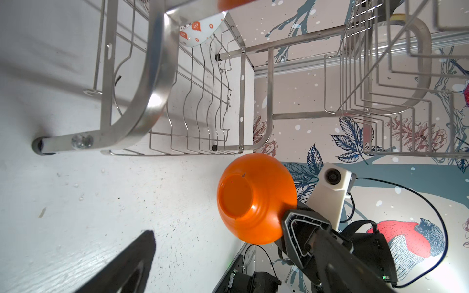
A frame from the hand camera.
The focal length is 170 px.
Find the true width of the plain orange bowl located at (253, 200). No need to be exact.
3 inches.
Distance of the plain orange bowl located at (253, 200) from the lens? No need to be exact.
7 inches.
